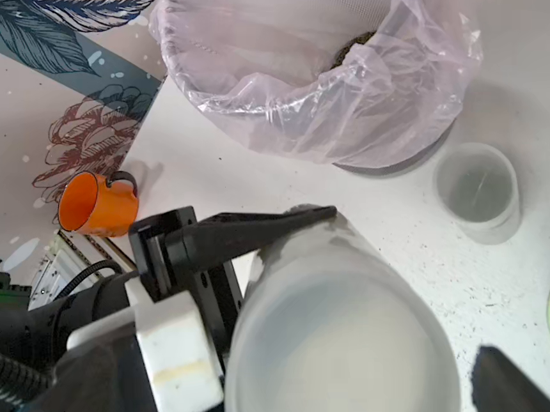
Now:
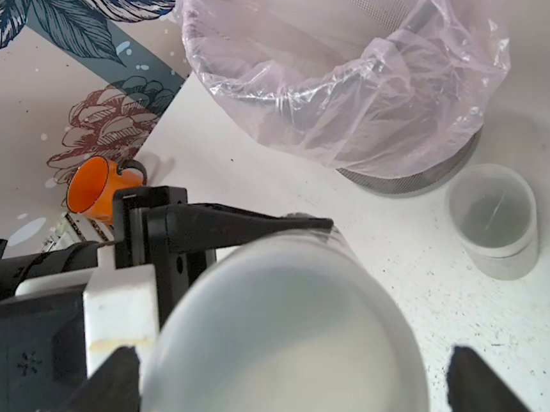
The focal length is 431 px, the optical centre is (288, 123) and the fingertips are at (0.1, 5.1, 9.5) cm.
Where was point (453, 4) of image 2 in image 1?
[425, 3]
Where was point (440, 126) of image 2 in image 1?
[422, 114]
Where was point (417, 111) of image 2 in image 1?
[399, 103]
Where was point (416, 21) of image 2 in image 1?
[392, 24]
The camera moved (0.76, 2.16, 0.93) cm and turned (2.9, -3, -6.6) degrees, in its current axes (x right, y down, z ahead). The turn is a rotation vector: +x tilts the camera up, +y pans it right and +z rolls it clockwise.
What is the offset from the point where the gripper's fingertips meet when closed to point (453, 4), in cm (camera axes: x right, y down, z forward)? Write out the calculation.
In image 1: (425, 3)
Lens distortion: small
Without the rotation = (425, 3) rotated by (-2.9, 3, 6.6) degrees = (460, 42)
Shift in y = 42 - 4 = 38 px
Pixels from centre = 42 - 123 = -81 px
Depth = (focal length * move down - pixels from centre * move ahead) / shift = (431 * 2.16 - (-81) * 0.93) / 38 = (930.96 - (-75.33)) / 38 = 1006.29 / 38 = 26.5 cm
Right of the camera: about 10.2 cm
Down from the camera: about -6.9 cm
From the fingertips = (right, down, depth) - fingertips = (10.2, -6.9, 26.5) - (0.1, 5.1, 9.5) = (10.1, -12.0, 17.0) cm
Between the fingers? no
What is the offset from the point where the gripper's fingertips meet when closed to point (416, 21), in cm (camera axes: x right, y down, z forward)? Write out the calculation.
In image 1: (392, 24)
Lens distortion: small
Without the rotation = (392, 24) rotated by (-2.9, 3, 6.6) degrees = (425, 59)
Shift in y = 59 - 21 = 38 px
Pixels from centre = 59 - 123 = -64 px
Depth = (focal length * move down - pixels from centre * move ahead) / shift = (431 * 2.16 - (-64) * 0.93) / 38 = (930.96 - (-59.52)) / 38 = 990.48 / 38 = 26.1 cm
Right of the camera: about 7.8 cm
Down from the camera: about -5.8 cm
From the fingertips = (right, down, depth) - fingertips = (7.8, -5.8, 26.1) - (0.1, 5.1, 9.5) = (7.7, -10.9, 16.6) cm
Between the fingers? no
